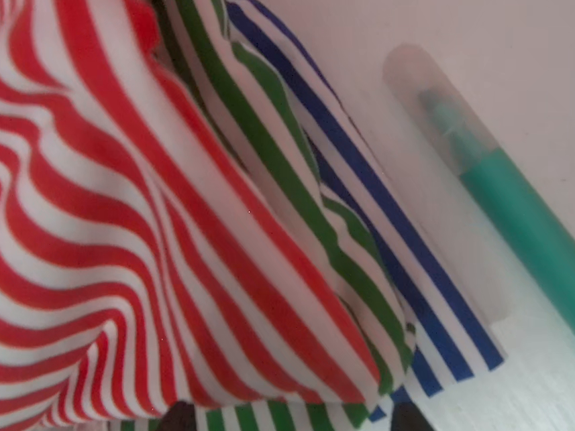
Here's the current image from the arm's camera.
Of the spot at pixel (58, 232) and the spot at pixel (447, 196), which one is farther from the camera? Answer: spot at pixel (447, 196)
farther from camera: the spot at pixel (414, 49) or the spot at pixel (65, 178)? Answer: spot at pixel (414, 49)
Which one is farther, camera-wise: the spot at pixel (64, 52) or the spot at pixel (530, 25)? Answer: spot at pixel (530, 25)
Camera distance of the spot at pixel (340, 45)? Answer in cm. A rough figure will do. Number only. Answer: 15
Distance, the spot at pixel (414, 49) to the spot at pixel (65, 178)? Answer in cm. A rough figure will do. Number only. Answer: 11
